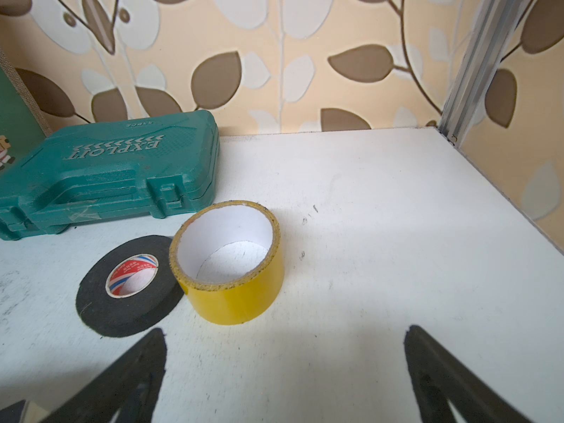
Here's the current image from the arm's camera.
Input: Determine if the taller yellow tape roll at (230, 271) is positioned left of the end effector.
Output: Yes
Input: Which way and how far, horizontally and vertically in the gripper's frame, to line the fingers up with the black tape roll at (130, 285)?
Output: The alignment correction needed for the black tape roll at (130, 285) in the end effector's frame is 13.5 cm left and 6.4 cm down.
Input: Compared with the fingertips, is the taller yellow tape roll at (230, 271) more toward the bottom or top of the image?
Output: The taller yellow tape roll at (230, 271) is closer to the top edge than the fingertips.
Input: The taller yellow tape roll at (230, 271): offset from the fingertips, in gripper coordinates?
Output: It's 5.0 cm left, 6.7 cm down and 11.7 cm forward.
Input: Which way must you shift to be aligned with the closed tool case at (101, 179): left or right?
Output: Left, that's it.
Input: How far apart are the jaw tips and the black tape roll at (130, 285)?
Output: Close to 17.8 cm.
